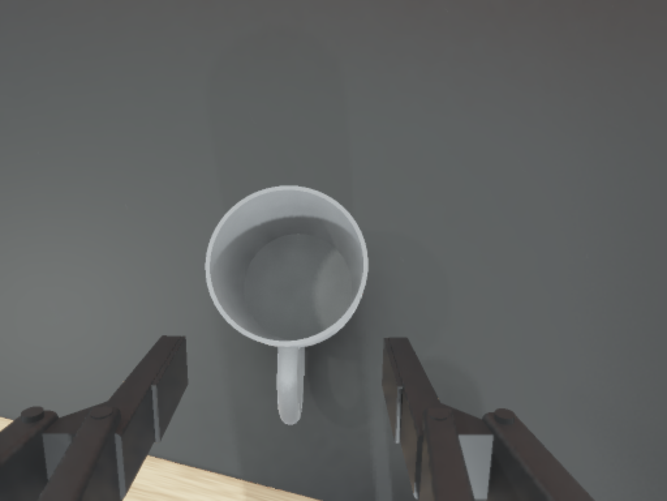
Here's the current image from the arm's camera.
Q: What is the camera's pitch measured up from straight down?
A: 12°
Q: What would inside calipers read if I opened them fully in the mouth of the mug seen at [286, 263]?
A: 73 millimeters
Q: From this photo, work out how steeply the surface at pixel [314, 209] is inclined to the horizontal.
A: 88°
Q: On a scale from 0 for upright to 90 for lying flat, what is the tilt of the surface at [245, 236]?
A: 4°
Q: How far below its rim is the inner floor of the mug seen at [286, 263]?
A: 71 millimeters
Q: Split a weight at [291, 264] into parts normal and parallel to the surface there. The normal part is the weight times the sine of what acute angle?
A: 90°
